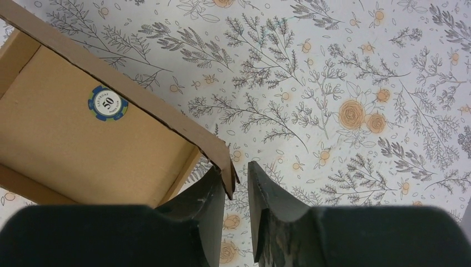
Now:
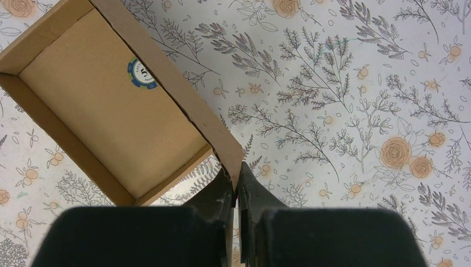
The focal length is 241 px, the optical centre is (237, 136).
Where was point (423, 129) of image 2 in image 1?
[370, 88]
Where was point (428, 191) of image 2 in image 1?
[387, 143]
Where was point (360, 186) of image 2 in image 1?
[328, 152]
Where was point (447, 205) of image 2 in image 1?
[406, 152]
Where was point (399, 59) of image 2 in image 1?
[335, 29]
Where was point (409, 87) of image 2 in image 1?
[349, 53]
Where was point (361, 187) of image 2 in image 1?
[329, 153]
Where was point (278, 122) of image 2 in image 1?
[239, 107]
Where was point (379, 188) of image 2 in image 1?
[345, 150]
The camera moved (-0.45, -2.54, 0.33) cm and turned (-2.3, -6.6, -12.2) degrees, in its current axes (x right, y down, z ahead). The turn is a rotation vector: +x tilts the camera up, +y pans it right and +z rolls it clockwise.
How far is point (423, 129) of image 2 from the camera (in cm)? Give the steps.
Same point in image 1: (370, 88)
Lens distortion: small
With the camera's turn undone = (370, 88) rotated by (2.3, 6.6, 12.2) degrees = (419, 109)
Shift in y = 109 − 129 = -20 px
Pixels from centre = 109 − 136 = -27 px
Depth = (focal length × move down − pixels from centre × move ahead) / shift = (241 × (-2.54) − (-27) × 0.33) / (-20) = (-612.14 − (-8.91)) / (-20) = -603.23 / (-20) = 30.2 cm
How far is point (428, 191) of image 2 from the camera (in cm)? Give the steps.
Same point in image 1: (387, 143)
Lens distortion: small
With the camera's turn undone = (387, 143) rotated by (2.3, 6.6, 12.2) degrees = (424, 171)
Shift in y = 171 − 191 = -20 px
Pixels from centre = 171 − 136 = 35 px
Depth = (focal length × move down − pixels from centre × move ahead) / shift = (241 × (-2.54) − 35 × 0.33) / (-20) = (-612.14 − 11.55) / (-20) = -623.69 / (-20) = 31.2 cm
